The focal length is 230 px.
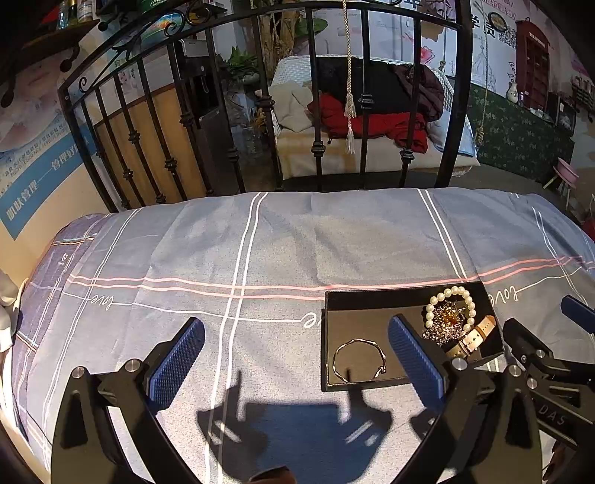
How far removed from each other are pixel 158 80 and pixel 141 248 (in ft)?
1.657

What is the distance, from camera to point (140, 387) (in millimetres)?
51

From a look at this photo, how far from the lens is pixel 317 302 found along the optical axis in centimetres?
26.0

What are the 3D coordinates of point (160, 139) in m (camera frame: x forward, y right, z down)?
(0.521, -0.398, -0.327)

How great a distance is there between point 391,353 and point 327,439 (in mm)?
111

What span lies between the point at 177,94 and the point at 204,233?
0.408m

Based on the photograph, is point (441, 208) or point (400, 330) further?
point (441, 208)

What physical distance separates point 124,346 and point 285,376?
8.50 inches

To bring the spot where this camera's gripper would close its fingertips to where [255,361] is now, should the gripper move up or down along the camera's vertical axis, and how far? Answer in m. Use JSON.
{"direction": "down", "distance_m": 0.079}

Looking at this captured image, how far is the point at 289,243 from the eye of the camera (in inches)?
12.50

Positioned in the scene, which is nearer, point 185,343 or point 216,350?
point 185,343

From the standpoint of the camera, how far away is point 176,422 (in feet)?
0.521

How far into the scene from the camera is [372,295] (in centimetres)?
22.7

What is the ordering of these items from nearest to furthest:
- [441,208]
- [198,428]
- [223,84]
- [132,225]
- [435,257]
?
[198,428] < [435,257] < [441,208] < [132,225] < [223,84]

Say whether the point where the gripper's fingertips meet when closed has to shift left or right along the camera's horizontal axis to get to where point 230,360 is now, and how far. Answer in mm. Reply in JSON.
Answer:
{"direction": "left", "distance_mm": 70}

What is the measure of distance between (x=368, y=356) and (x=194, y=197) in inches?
27.34

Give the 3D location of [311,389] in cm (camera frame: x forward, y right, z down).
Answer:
(19.4, 1.4, 13.5)

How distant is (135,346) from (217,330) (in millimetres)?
120

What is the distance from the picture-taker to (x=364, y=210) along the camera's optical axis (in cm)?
35.3

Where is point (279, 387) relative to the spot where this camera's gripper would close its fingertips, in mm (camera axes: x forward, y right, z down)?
(65, -17, 99)

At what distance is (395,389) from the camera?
0.182m

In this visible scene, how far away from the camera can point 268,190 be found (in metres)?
1.333

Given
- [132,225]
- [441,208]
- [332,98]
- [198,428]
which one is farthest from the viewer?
[332,98]

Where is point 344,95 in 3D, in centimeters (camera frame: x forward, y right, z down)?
(89.0, 22.8, -74.5)

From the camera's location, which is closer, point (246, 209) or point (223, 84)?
point (246, 209)

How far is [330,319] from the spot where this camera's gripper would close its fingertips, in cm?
12.6

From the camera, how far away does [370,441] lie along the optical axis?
5.84 inches
